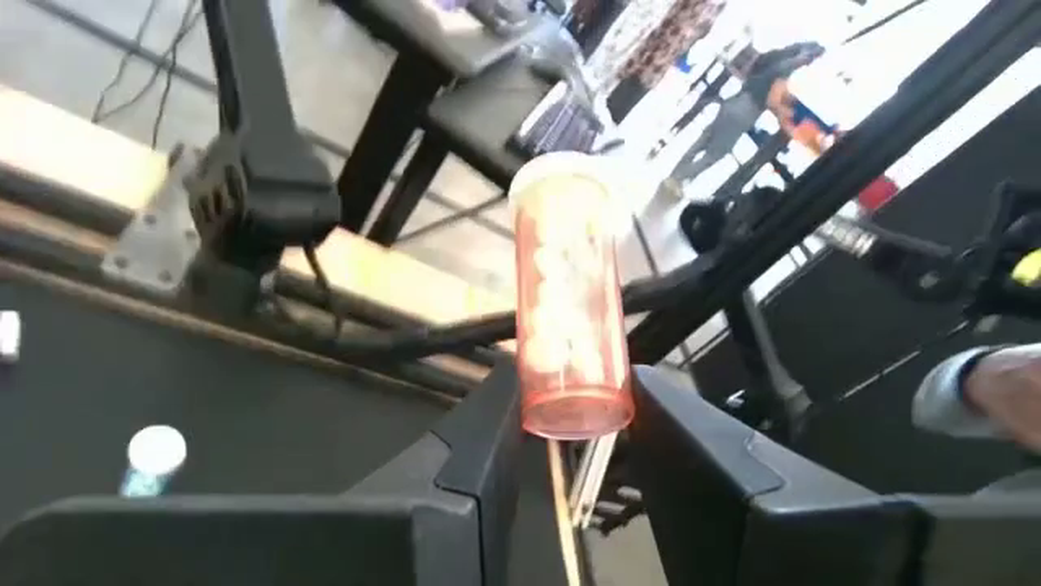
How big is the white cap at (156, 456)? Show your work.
Physical span ≈ 2.8 cm
Edges: (156, 425), (156, 474)
Span in the image = 474 − 425 = 49 px
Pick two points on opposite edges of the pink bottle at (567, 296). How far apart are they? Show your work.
Physical span ≈ 2.2 cm
Edges: (518, 300), (619, 292)
Span in the image = √((619 − 518)² + (300 − 292)²) = 101 px
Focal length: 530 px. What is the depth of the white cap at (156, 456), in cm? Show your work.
Distance from the camera = focal length × physical span / span in the image = 530 × 2.8 / 49 = 30.3 cm
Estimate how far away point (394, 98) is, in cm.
82.5
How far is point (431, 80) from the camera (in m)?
0.792
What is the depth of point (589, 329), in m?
0.106
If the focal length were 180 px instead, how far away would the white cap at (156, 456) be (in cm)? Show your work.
Distance from the camera = focal length × physical span / span in the image = 180 × 2.8 / 49 = 10.3 cm
